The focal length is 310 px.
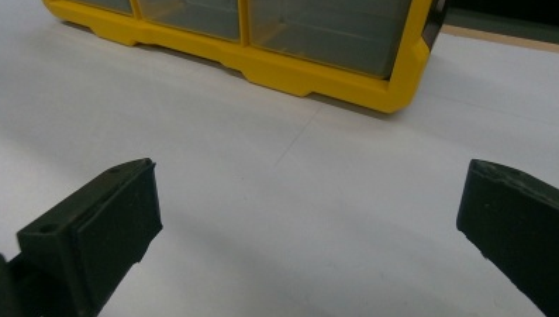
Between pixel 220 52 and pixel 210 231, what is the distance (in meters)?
0.160

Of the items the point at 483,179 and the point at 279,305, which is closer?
the point at 483,179

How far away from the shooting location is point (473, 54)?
308mm

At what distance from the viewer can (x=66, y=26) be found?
1.125 ft

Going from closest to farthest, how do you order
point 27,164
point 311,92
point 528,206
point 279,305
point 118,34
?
point 528,206, point 279,305, point 27,164, point 311,92, point 118,34

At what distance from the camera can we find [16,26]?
1.114 ft

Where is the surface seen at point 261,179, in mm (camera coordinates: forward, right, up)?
(178, -11, -12)

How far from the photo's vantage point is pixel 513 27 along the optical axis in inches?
53.55

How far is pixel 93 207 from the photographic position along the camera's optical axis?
0.206 feet

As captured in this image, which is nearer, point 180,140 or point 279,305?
point 279,305

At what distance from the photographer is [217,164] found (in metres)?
0.186

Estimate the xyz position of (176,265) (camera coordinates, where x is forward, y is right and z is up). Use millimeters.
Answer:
(138, -46, -48)

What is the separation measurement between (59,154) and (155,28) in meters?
0.145

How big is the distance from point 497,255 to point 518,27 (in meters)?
1.745

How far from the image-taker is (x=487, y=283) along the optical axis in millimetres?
132

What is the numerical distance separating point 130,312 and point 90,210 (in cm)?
8.3

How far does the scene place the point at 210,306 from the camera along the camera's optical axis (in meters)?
0.125

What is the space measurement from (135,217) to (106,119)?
0.173 meters

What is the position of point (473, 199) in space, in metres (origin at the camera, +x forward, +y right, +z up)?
(0.081, 0.052, -0.011)

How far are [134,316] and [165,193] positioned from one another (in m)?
0.064

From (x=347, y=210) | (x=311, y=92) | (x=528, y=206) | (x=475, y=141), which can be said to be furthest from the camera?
(x=311, y=92)

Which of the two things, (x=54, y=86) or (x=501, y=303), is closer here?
(x=501, y=303)

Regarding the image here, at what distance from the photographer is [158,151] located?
0.194m
